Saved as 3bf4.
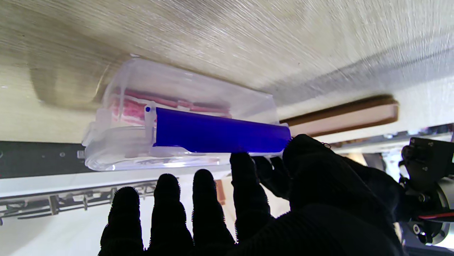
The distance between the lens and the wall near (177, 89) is 20.0 cm.
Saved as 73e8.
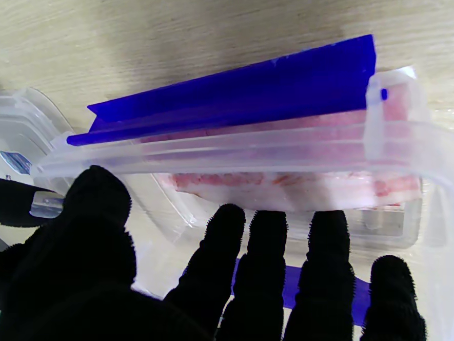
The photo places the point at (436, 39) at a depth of 9.9 cm.
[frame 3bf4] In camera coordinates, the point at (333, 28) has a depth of 13.5 cm.
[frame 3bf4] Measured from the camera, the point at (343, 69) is 19.5 cm away.
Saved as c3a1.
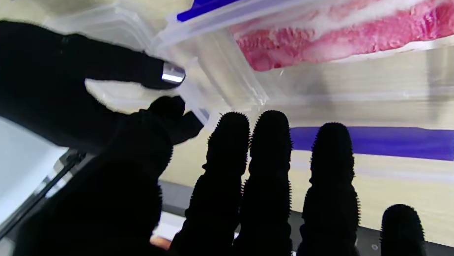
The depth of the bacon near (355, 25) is 17.0 cm.
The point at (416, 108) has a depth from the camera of 20.2 cm.
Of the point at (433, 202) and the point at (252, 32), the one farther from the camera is the point at (433, 202).
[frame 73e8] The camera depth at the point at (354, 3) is 10.1 cm.
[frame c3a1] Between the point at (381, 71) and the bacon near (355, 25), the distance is 4.5 cm.
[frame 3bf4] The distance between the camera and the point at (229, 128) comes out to 14.8 cm.
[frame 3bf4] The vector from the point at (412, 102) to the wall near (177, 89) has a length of 41.4 cm.
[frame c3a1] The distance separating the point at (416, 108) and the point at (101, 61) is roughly 22.5 cm.
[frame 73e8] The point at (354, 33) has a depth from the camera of 10.7 cm.
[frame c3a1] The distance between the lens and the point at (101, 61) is 16.2 cm.
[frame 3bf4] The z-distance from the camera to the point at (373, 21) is 13.1 cm.
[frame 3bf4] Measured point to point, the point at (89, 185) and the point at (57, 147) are 10.5 cm apart.
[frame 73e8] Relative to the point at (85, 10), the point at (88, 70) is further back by 2.5 cm.
